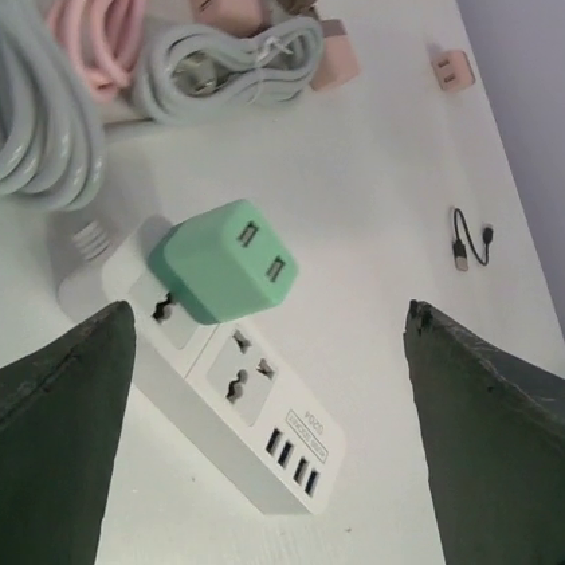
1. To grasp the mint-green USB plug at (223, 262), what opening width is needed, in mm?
50 mm
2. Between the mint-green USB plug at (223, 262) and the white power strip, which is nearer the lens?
the mint-green USB plug
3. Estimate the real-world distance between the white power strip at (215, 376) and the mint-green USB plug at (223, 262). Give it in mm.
60 mm
